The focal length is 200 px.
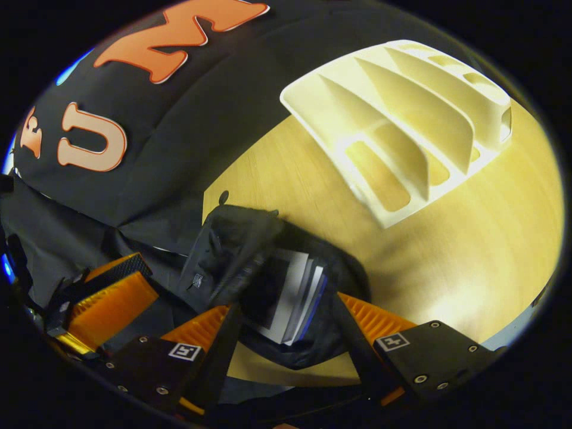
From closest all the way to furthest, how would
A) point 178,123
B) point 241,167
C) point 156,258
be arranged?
point 178,123 < point 241,167 < point 156,258

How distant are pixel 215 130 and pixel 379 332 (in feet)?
1.935

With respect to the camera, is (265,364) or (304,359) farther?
(265,364)

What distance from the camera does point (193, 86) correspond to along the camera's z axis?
31.7cm

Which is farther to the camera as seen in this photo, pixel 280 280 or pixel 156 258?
pixel 156 258

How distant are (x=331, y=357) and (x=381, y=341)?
20.2 cm

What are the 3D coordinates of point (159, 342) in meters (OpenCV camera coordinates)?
(-0.062, 0.071, 0.057)

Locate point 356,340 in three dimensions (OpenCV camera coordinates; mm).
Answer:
(40, 78, 79)

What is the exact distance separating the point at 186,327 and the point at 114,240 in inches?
34.60

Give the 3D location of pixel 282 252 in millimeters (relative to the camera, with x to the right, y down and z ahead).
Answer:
(-5, 69, 304)

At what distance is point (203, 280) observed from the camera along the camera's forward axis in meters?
0.336

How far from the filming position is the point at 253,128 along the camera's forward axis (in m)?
0.525

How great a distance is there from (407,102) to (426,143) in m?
0.125

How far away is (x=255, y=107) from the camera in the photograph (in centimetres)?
45.3

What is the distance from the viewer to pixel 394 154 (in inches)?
10.31

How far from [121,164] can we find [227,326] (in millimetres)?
638

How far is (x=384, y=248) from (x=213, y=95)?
52.1 centimetres

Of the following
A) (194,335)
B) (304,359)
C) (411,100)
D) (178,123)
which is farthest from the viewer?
(178,123)

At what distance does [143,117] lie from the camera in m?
0.322

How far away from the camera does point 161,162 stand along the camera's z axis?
0.496 meters

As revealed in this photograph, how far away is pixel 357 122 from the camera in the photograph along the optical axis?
29.6 cm

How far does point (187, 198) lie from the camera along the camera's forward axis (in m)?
0.723

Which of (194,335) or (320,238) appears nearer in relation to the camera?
(194,335)
